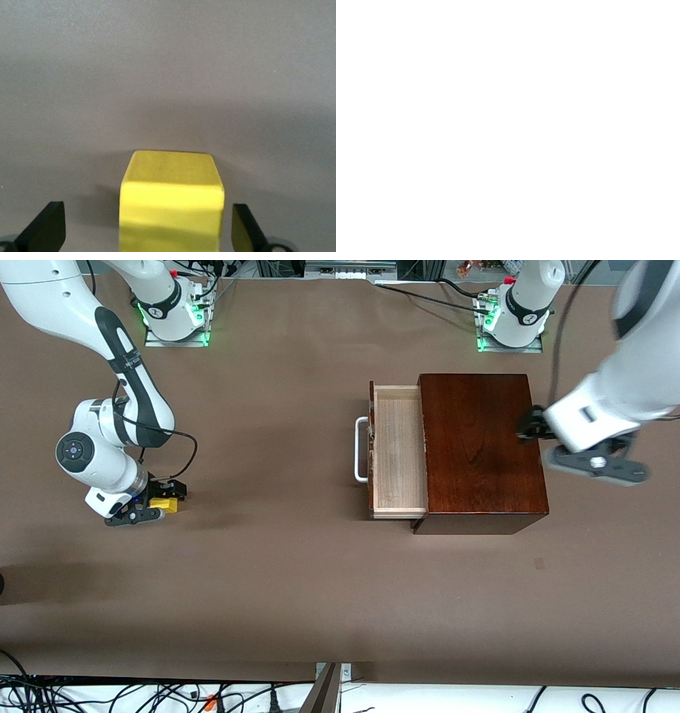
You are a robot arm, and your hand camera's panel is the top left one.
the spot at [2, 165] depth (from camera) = 18.6 cm.
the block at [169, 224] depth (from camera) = 13.9 cm.
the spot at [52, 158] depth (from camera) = 18.3 cm.
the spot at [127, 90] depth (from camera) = 17.1 cm.
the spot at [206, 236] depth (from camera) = 13.9 cm.
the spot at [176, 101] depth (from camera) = 17.1 cm.
